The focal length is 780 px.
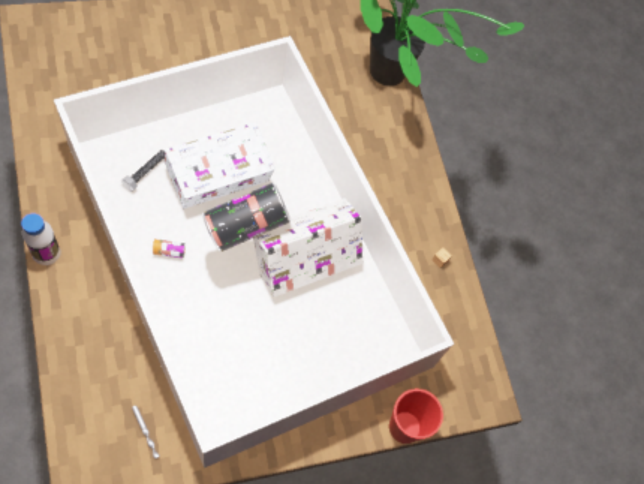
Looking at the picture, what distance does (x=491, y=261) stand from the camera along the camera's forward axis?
2.232 metres

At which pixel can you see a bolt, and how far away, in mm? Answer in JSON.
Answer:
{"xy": [143, 171], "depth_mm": 1340}

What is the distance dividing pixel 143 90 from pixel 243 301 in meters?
0.380

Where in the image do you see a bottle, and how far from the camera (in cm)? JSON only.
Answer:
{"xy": [41, 240], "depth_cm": 120.1}

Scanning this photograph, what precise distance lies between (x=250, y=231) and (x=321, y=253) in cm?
12.8

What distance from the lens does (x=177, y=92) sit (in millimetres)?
1363

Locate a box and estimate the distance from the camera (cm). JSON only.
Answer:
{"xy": [310, 247], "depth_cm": 123.6}

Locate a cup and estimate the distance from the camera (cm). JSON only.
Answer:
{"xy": [415, 417], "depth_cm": 122.5}

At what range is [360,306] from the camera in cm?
130.0

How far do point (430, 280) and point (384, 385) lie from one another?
0.726ft

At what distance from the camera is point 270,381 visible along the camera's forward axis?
1.224m

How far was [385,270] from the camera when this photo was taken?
1303mm

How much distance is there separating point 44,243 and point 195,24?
1.772 feet

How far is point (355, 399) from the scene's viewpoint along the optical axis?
3.971ft

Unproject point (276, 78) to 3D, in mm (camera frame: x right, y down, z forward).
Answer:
(-81, -292, 1452)

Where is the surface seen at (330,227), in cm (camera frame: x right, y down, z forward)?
(1.4, -2.3, 123.3)

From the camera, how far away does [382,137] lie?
4.789 ft

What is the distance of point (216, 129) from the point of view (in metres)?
1.416
